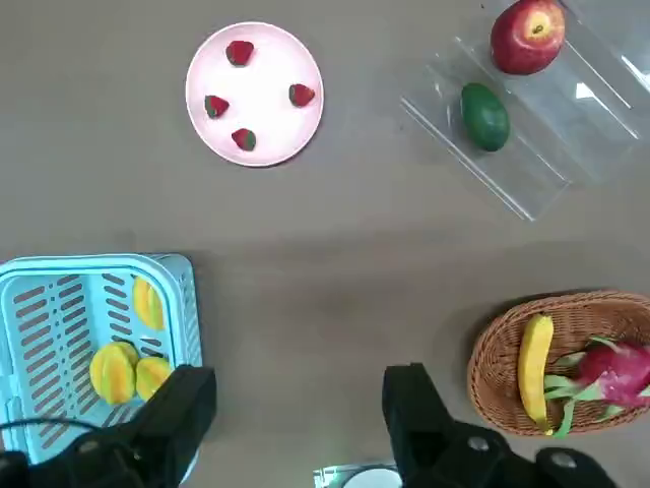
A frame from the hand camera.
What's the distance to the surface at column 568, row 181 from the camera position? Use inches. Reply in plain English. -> It's about 24.7 inches away.
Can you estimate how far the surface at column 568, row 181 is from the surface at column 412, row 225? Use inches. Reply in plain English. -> About 10.2 inches.
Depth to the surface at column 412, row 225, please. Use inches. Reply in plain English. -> 25.0 inches, roughly.
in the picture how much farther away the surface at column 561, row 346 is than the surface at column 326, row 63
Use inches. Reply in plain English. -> The surface at column 561, row 346 is farther by 3.6 inches.
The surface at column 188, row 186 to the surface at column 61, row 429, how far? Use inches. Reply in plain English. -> approx 15.7 inches
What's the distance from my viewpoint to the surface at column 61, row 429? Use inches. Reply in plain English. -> That's 22.2 inches.
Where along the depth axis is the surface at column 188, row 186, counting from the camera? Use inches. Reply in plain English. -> Estimated at 24.0 inches.
